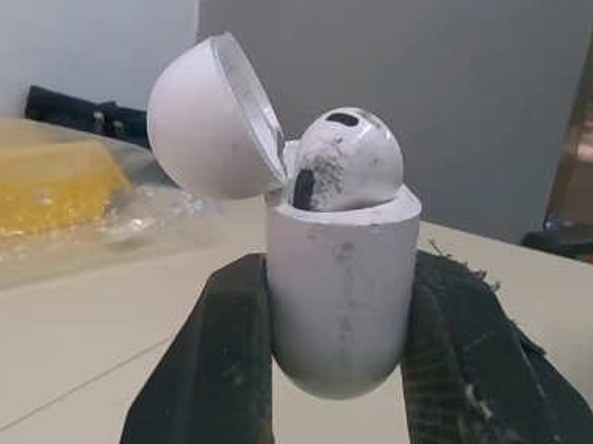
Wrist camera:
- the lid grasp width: 1.7 centimetres
